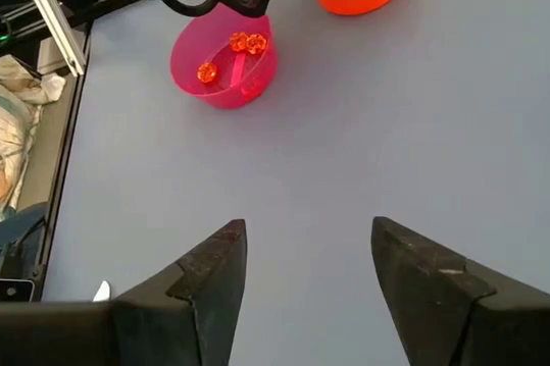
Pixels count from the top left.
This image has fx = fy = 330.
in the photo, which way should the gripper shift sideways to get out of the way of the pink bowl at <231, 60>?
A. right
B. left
A
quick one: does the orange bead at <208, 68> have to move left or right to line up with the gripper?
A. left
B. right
B
